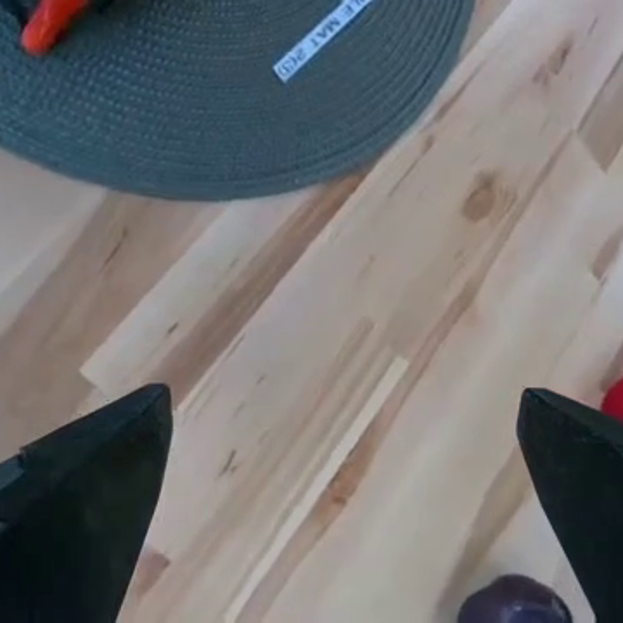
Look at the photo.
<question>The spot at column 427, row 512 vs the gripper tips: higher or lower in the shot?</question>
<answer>In the shot, the spot at column 427, row 512 appears lower than the gripper tips.</answer>
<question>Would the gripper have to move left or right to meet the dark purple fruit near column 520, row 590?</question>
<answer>Horizontally, the dark purple fruit near column 520, row 590 is offset from the gripper to the right.</answer>
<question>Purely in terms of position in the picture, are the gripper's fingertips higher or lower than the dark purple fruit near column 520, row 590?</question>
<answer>The gripper's fingertips are higher in the picture.</answer>
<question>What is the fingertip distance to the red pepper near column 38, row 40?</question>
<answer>The Euclidean distance from the gripper fingertips to the red pepper near column 38, row 40 is 196 millimeters.</answer>
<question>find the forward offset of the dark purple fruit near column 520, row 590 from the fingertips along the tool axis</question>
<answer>In the pointing direction, the distance still to close between the jaws and the dark purple fruit near column 520, row 590 is 132 millimeters.</answer>
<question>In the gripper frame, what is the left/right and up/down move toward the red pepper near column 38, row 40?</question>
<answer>To line the gripper up with the red pepper near column 38, row 40 in its own frame, it should move 113 millimeters to the left and 82 millimeters up.</answer>
